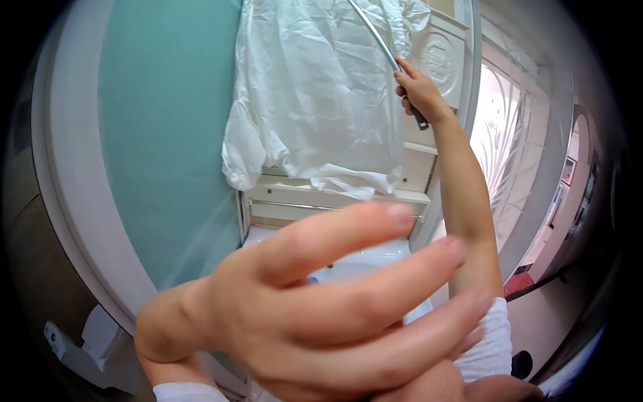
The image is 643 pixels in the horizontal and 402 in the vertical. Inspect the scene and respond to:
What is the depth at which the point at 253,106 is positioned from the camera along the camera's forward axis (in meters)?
0.597

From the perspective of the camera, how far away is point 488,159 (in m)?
0.511

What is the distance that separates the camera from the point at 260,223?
39.15 inches

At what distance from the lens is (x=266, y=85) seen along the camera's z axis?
0.601 metres

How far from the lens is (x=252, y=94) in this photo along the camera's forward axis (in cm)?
57.3

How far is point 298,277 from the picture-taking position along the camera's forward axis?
62 mm

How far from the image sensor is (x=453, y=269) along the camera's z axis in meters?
0.060

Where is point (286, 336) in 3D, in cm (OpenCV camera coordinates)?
(-0.9, 4.3, 5.4)

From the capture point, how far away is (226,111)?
0.558 m

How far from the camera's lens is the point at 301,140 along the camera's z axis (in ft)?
2.241
